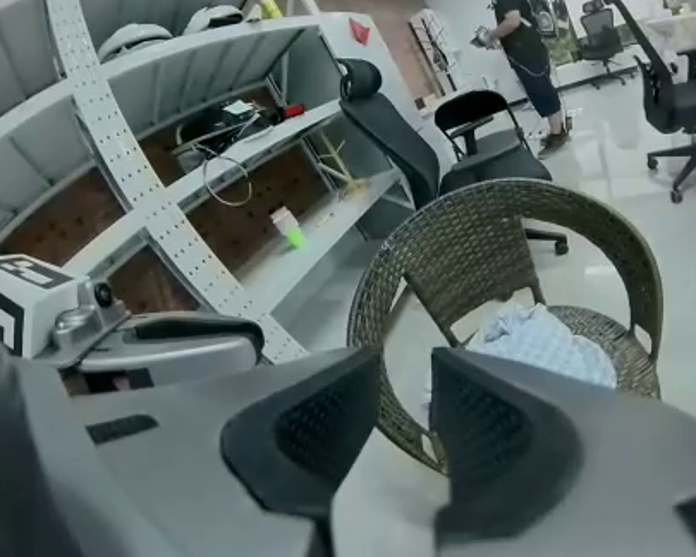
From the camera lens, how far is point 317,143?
1504 millimetres

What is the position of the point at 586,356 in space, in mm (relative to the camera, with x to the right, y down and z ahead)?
(381, 155, 320)

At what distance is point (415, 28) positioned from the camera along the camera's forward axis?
2.269 metres

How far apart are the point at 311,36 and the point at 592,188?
5.899 ft

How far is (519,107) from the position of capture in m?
2.718

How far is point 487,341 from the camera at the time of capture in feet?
1.622

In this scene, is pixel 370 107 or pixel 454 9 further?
pixel 454 9

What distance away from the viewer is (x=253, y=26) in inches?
26.70

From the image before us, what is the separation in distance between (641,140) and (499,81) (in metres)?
2.485

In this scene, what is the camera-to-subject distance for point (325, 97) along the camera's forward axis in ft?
3.883

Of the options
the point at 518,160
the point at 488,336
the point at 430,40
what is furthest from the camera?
the point at 430,40

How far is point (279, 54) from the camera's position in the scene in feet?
3.418

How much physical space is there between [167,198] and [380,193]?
834 mm

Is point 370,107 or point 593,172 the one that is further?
point 593,172

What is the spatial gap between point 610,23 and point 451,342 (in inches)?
177.64

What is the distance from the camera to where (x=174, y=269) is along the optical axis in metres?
0.679

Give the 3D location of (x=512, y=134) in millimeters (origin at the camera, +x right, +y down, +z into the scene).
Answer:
(941, -815, 1137)
